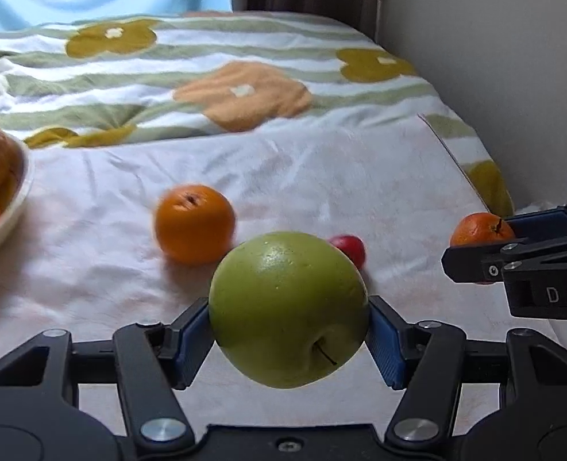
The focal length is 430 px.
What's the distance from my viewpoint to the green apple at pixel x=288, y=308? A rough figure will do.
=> roughly 12 centimetres
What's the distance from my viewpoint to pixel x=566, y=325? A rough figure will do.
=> roughly 27 centimetres
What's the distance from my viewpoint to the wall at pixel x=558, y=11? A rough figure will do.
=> roughly 67 centimetres
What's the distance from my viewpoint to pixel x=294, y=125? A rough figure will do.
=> roughly 82 centimetres
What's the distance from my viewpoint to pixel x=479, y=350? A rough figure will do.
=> roughly 10 centimetres
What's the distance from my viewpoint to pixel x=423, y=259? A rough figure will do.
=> roughly 34 centimetres
